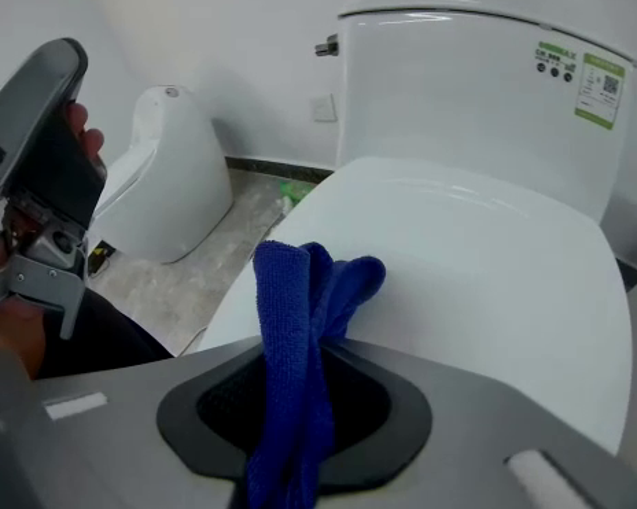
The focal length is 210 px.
Estimate how far from the lens the spot at pixel (423, 51) is. Answer: Roughly 6.1 in.
Estimate the true distance between the spot at pixel (140, 173) and the blue cloth located at (295, 288). Answer: Close to 29.7 in.
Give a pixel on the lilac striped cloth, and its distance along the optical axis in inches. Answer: I can't see the lilac striped cloth here.
What depth would a depth sensor at the camera report for the spot at pixel (378, 133)? Answer: Depth: 10.0 in.
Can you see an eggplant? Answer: No.
